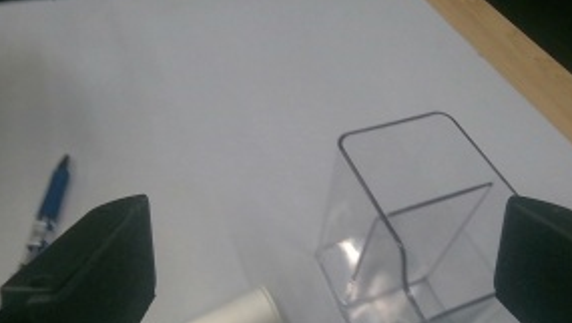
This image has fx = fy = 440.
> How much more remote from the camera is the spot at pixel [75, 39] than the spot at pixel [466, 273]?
Around 169 mm deeper.
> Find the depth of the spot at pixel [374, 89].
388 mm.
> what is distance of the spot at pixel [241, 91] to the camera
It's about 373 mm away.
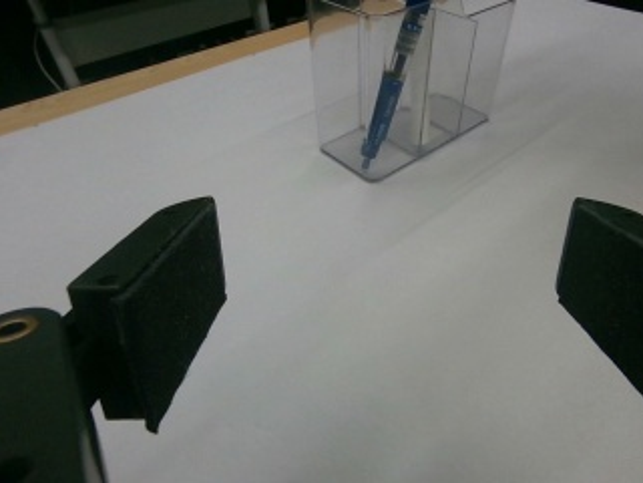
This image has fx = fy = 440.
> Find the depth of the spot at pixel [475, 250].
234 mm.
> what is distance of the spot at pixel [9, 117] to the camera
It's about 421 mm away.
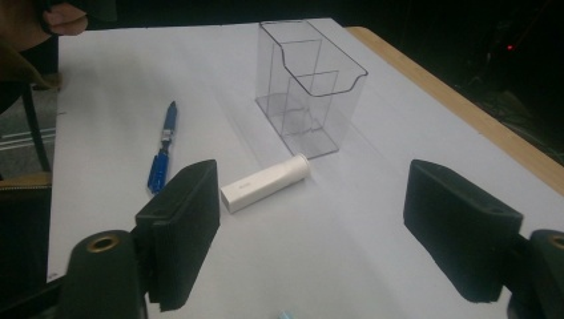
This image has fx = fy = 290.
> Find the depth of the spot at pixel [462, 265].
72 mm.
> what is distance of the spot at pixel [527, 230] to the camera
It's about 295 mm away.
